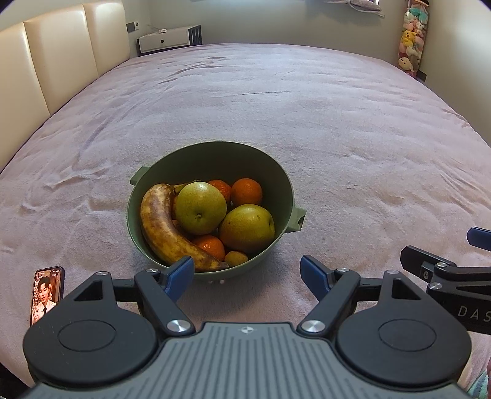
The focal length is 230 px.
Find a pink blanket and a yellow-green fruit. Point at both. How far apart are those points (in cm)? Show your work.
Pink blanket: pixel (386, 169), depth ≈ 37.1 cm
Yellow-green fruit: pixel (246, 229), depth ≈ 24.9 cm
Gap in the image plane ≈ 27.9 cm
Depth gap = 37.1 − 24.9 = 12.2 cm
Distance = √(gap in the image plane² + depth gap²) = √(27.9² + 12.2²) = 30.5 cm
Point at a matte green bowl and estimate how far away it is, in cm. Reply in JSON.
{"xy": [227, 161], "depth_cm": 31.8}
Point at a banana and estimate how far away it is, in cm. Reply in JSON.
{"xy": [168, 243], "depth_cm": 21.9}
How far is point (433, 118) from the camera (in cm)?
56.4
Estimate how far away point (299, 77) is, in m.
0.70
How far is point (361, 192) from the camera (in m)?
0.34
